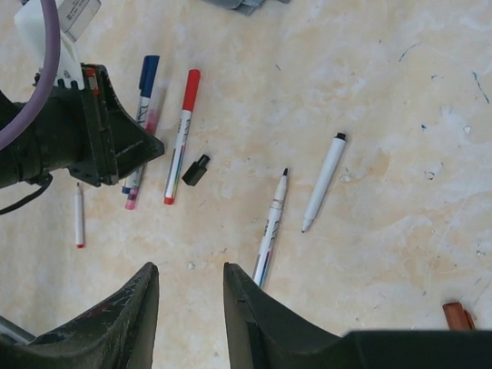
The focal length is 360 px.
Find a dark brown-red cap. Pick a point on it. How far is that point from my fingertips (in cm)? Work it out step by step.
Where the fingertips would meet: pixel (192, 269), depth ≈ 14.9 cm
Dark brown-red cap: pixel (457, 315), depth ≈ 23.0 cm
Forward = object depth - fingertip depth = 23.0 - 14.9 = 8.1 cm
Right of the fingertips ≈ 17.1 cm
Down from the fingertips ≈ 4.2 cm
Distance = √(forward² + right² + down²) = √(8.1² + 17.1² + 4.2²) = 19.4 cm
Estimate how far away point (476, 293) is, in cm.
23.1
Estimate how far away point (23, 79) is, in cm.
57.8
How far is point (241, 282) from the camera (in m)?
0.12
